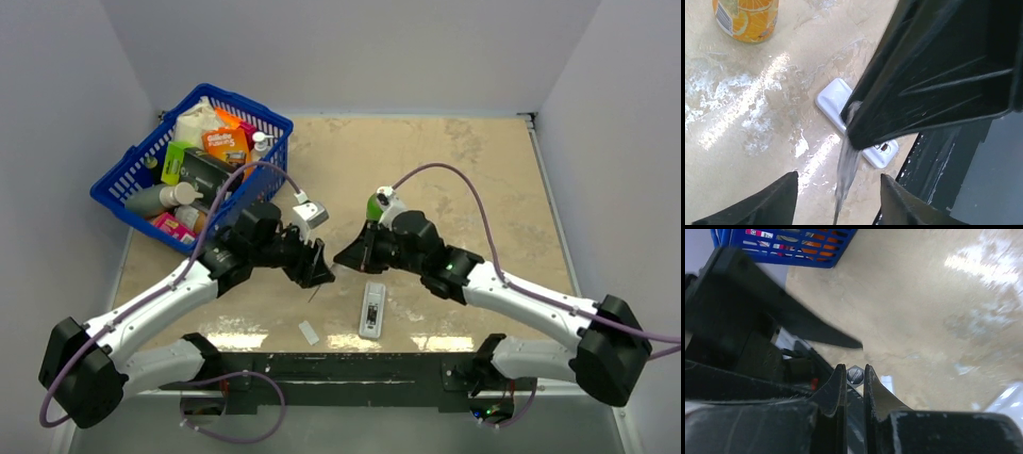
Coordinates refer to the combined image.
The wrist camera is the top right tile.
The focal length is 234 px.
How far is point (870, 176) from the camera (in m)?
0.323
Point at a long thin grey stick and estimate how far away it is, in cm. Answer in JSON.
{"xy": [844, 171], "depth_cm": 14.0}
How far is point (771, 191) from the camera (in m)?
0.107
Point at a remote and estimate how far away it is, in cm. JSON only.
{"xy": [832, 96], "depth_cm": 28.7}
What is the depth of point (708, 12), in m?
0.254
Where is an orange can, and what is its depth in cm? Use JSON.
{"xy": [745, 15], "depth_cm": 22.0}
